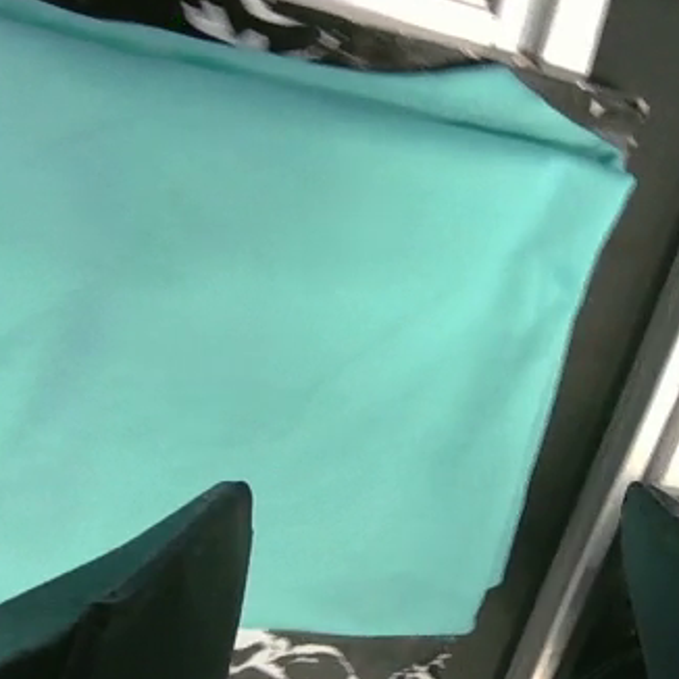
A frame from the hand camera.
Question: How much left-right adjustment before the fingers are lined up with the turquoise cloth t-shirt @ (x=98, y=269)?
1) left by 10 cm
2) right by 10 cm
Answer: 1) left by 10 cm

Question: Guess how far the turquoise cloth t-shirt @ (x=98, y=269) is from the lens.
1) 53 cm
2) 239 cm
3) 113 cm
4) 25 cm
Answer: 4) 25 cm

